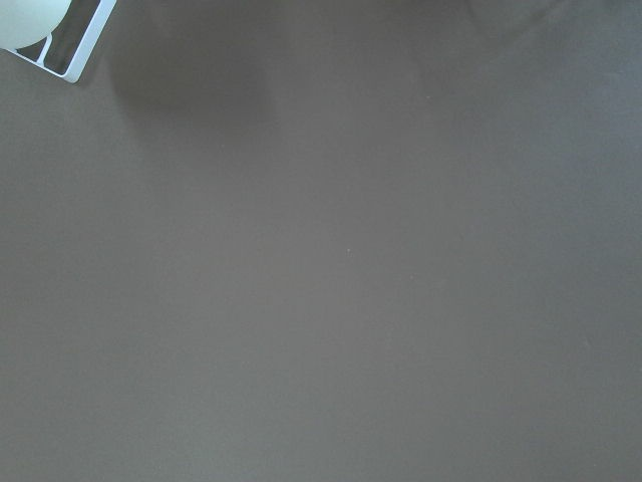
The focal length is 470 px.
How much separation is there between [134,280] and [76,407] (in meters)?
0.112

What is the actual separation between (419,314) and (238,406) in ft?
0.504

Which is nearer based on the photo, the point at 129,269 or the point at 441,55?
the point at 441,55

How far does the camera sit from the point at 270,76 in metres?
0.351

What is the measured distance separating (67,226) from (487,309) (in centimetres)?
32.6

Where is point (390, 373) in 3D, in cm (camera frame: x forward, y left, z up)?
(34.5, -5.1, -9.5)

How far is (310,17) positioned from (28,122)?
9.29 inches

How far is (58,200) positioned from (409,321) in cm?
28.8

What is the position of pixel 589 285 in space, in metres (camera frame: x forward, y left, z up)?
(0.331, -0.190, -0.030)

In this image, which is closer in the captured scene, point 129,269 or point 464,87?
point 464,87

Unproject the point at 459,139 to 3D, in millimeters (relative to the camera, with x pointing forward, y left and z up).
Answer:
(339, -100, 76)

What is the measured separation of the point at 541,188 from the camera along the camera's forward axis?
1.095ft

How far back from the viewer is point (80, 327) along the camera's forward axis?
36.6 centimetres

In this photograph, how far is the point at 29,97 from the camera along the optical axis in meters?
0.368

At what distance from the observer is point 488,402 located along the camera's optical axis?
1.110 feet

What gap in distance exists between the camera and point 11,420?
373mm

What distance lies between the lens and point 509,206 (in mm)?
336

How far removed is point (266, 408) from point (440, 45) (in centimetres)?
29.8

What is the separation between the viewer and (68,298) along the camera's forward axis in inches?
14.44

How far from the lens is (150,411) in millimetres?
362

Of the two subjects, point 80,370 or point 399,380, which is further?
point 80,370
